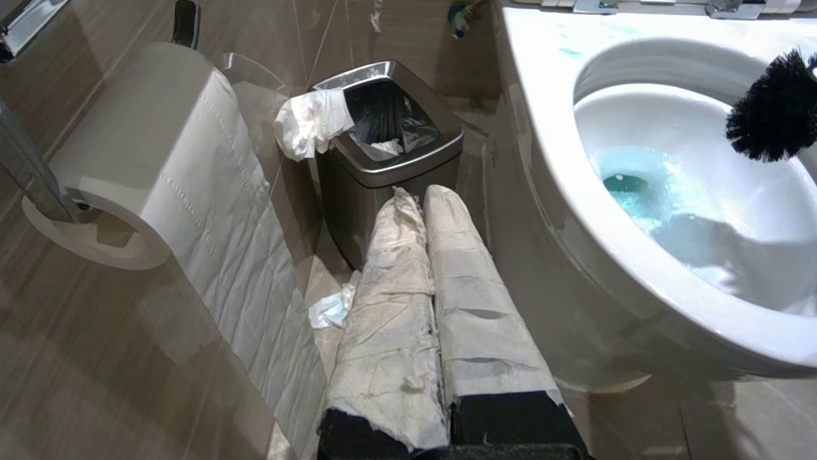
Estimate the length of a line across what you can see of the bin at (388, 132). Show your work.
Real size ≈ 22.8 cm
Opposite edges: (321, 191), (435, 93)
Apparent size = √((435 - 321)² + (191 - 93)²) = 150 px
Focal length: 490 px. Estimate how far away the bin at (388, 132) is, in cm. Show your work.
Distance from the camera = focal length × real size / apparent size = 490 × 22.8 / 150 = 74.5 cm
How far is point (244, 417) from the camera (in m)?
0.62
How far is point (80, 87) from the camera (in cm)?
28.3
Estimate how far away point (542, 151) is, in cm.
49.4
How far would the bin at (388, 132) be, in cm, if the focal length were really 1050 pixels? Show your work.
Distance from the camera = focal length × real size / apparent size = 1050 × 22.8 / 150 = 159.6 cm
